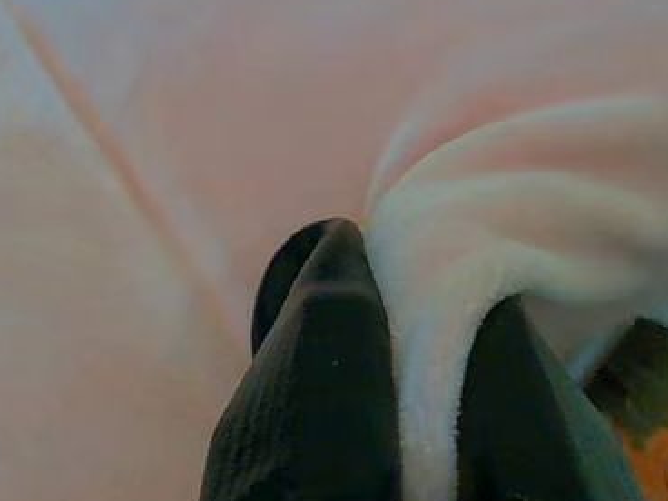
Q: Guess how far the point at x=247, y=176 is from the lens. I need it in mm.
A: Roughly 122 mm.
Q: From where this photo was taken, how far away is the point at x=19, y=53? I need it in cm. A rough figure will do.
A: Depth: 15 cm.
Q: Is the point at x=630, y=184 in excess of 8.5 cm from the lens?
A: yes
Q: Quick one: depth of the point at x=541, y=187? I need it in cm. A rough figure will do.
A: It's roughly 10 cm from the lens.
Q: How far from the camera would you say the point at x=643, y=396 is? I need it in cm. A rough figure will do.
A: Looks like 27 cm.
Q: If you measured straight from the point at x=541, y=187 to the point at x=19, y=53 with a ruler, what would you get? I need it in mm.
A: approx 112 mm
